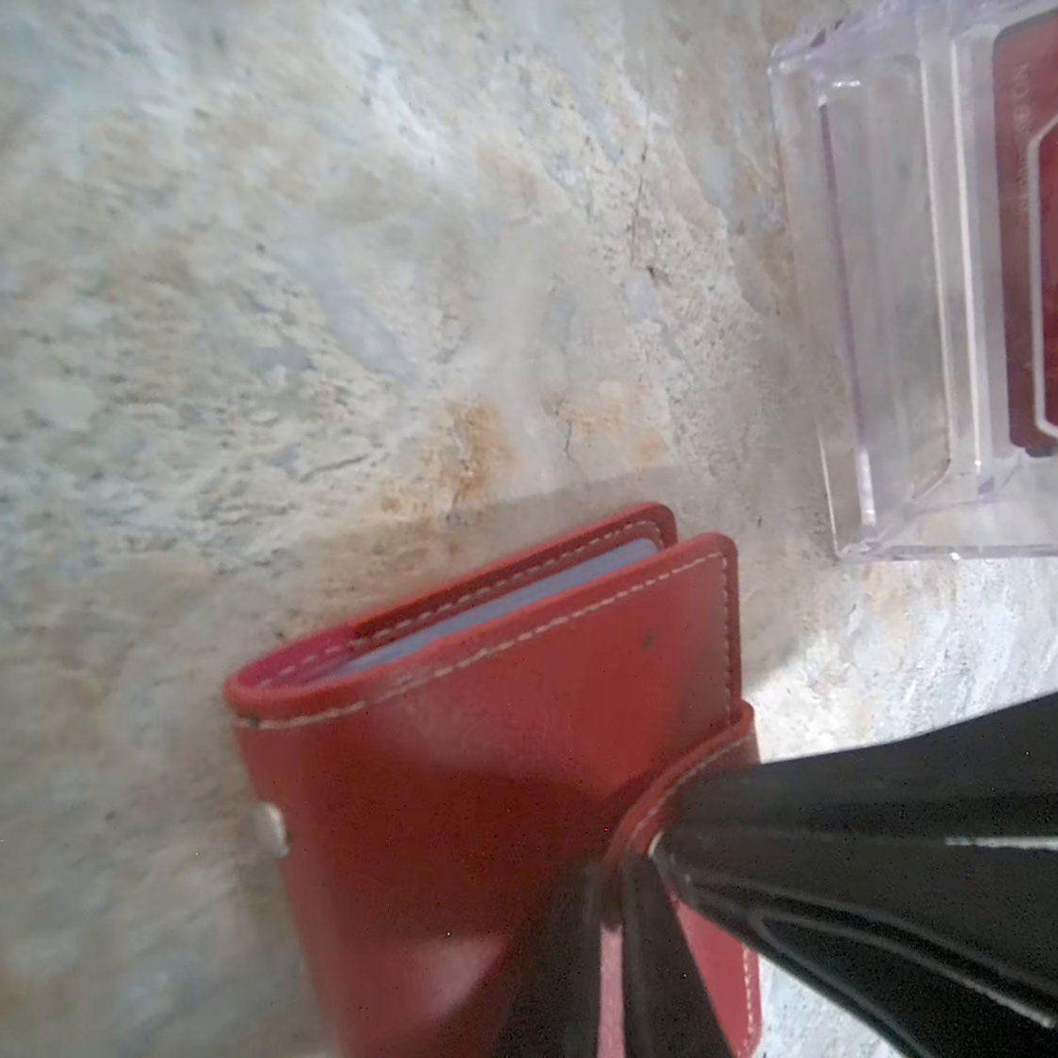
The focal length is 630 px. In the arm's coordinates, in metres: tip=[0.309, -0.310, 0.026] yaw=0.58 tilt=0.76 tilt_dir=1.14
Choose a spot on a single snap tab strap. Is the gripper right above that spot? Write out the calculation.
Single snap tab strap: at (701, 767)
Spot straight below the gripper: (608, 888)
Error right in the picture ≈ 0.021 m
Error up in the picture ≈ 0.010 m
Picture right, in the arm's axes = (cos(yaw), sin(yaw)) = (cos(0.58), sin(0.58)) = (0.836, 0.548)
Picture up, in the arm's axes = (-sin(yaw), cos(yaw)) = (-0.548, 0.836)
Move = error right × picture right + error up × picture up = 0.021 × (0.836, 0.548) + 0.010 × (-0.548, 0.836) = (0.012, 0.020) m
Target = tip + move = (0.309, -0.310) + (0.012, 0.020) = (0.321, -0.290) m
Length of the move = √(0.012² + 0.020²) = 0.023 m
Lined up (within 0.02 m)? 0.023 ≥ 0.02, so no
